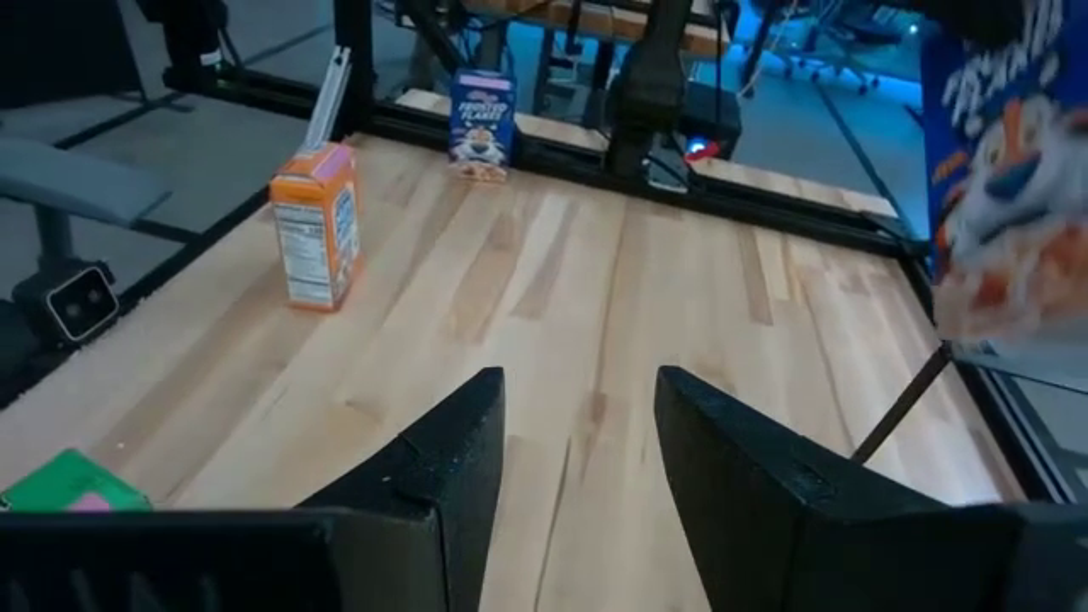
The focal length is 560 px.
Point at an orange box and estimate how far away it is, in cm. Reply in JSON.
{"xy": [315, 204], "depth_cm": 40.4}
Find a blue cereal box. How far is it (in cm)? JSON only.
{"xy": [485, 92], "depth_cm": 61.7}
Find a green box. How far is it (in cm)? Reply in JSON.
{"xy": [73, 485], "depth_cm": 20.6}
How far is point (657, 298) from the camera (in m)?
0.559
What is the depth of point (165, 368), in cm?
40.3
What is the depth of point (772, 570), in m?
0.065
